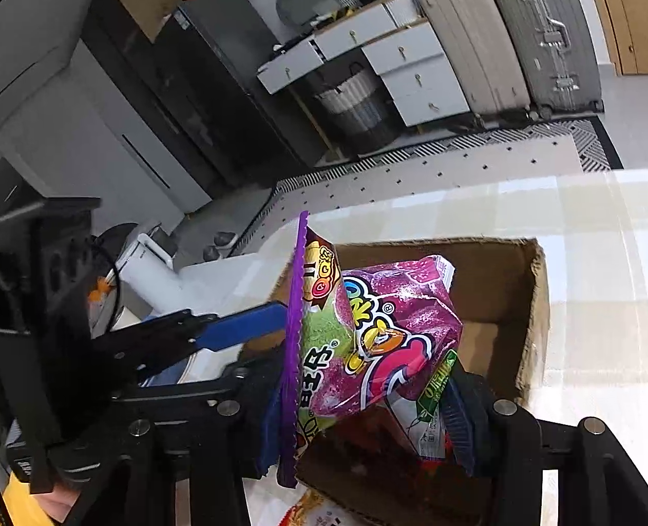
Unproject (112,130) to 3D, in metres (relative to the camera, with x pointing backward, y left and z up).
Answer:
(-2.777, 2.475, 1.495)

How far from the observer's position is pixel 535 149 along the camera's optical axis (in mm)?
1059

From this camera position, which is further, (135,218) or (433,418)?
(135,218)

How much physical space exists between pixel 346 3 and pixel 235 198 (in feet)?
6.332

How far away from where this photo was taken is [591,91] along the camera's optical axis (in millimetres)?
897

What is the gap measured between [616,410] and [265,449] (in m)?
0.240

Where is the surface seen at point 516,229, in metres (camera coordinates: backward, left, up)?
(-0.298, -0.209, 0.038)

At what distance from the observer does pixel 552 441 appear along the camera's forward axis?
2.27 inches

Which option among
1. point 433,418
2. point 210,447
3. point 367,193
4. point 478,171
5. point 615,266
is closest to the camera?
point 210,447

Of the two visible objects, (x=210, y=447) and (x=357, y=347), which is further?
(x=357, y=347)

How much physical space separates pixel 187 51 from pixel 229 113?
60.3cm

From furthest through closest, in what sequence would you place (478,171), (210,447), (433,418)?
1. (478,171)
2. (433,418)
3. (210,447)

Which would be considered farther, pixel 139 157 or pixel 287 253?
pixel 139 157

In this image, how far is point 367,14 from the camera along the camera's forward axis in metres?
1.171

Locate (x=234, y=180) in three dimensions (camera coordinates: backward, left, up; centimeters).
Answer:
(-275.5, 82.9, 74.7)

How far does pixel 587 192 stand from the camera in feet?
0.857

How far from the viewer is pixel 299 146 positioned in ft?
6.870

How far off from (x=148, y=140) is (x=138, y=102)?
461mm

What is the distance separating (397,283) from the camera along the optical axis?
4.38 inches

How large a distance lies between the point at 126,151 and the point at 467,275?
152.37 inches

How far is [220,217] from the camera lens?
2739 millimetres

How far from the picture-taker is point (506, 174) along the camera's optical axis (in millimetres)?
1083

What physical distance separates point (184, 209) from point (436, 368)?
3838mm
